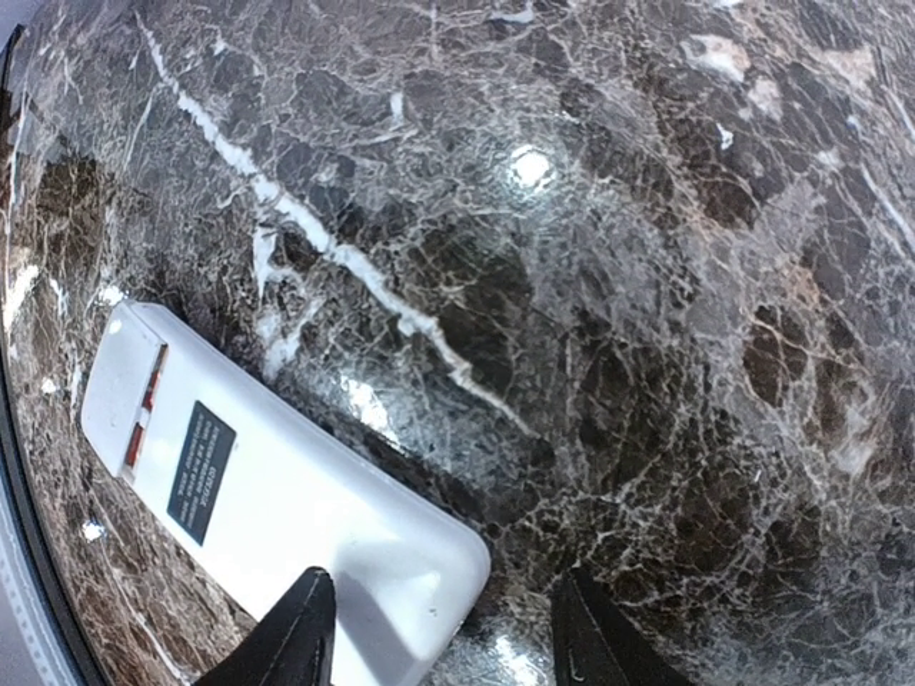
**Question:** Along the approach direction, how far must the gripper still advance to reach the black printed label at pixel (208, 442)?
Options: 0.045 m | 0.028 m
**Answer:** 0.028 m

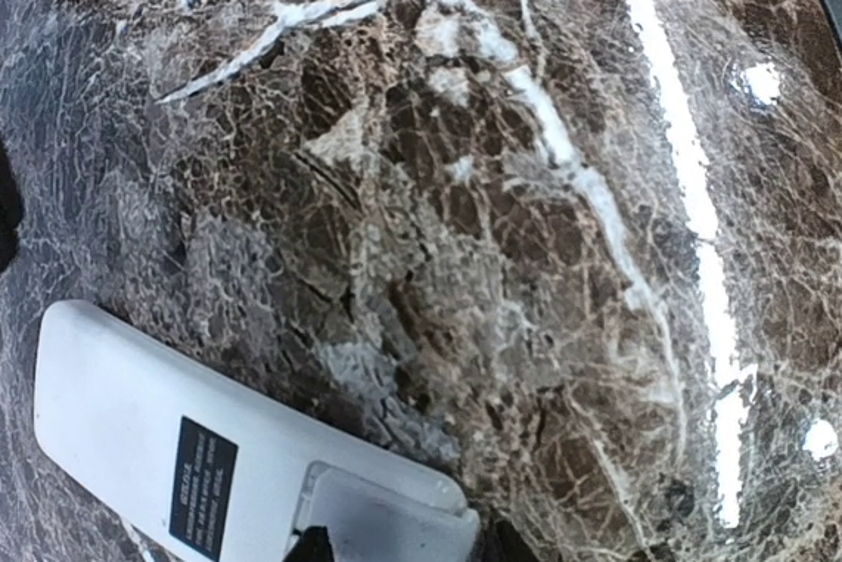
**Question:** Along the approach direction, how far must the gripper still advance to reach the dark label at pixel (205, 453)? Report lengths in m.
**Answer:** 0.019 m

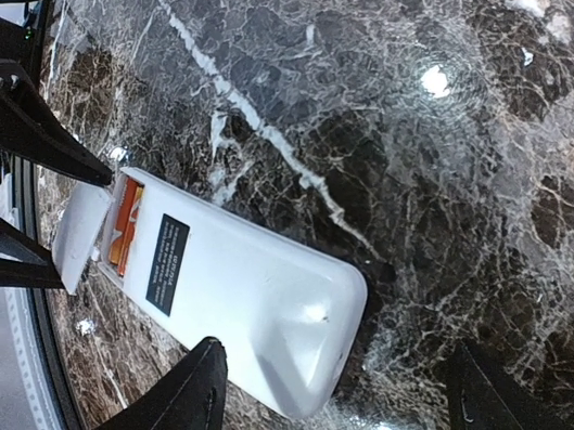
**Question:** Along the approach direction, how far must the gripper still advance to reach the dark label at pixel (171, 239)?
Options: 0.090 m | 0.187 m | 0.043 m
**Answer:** 0.043 m

